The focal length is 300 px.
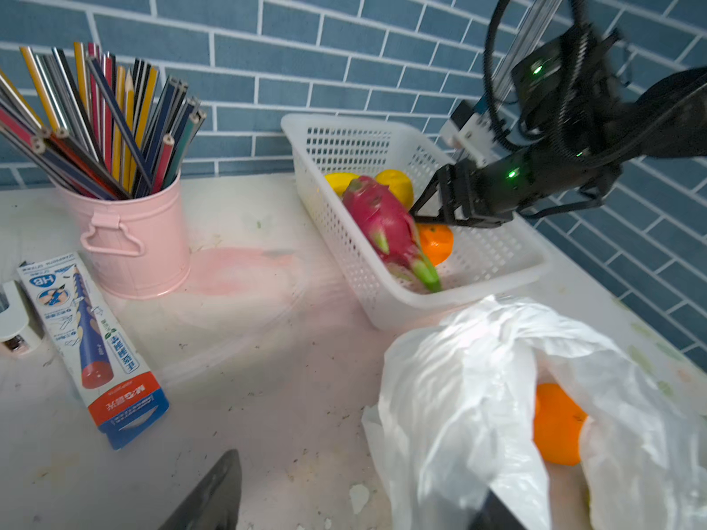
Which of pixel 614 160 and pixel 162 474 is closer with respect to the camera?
pixel 162 474

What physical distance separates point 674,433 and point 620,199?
1.840 ft

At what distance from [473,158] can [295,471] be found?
0.392 meters

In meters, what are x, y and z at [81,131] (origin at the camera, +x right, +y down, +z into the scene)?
(-0.217, -0.099, 0.233)

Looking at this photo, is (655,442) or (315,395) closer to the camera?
(655,442)

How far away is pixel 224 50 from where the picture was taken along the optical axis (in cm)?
40.9

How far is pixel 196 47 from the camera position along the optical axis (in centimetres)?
39.0

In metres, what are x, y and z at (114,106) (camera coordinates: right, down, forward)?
(-0.185, -0.114, 0.229)

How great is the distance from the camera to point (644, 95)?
0.821ft

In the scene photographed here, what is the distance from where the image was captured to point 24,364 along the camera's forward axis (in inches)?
9.05

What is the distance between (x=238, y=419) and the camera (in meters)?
0.254

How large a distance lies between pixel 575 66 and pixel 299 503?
0.405 m

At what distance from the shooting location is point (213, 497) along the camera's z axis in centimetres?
6.6

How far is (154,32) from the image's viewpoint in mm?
358

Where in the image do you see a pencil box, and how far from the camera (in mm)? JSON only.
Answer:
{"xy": [94, 348], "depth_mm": 242}

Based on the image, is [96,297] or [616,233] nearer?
[96,297]

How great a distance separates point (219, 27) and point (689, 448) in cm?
59.4

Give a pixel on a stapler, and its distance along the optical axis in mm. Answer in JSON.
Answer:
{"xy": [2, 321], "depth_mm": 224}

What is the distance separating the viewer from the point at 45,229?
0.323 m
